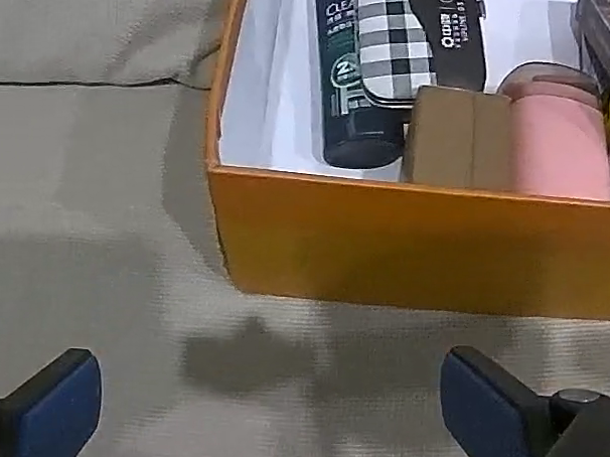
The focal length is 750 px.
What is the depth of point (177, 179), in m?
0.381
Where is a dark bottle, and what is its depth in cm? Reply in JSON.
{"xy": [342, 73], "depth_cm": 34.9}
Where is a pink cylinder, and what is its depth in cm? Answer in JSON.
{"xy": [558, 150], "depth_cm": 30.0}
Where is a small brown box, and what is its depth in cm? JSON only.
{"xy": [454, 139], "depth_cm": 30.6}
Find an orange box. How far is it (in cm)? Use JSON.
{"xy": [519, 262], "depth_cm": 28.2}
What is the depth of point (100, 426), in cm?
32.1
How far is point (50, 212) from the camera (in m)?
0.378
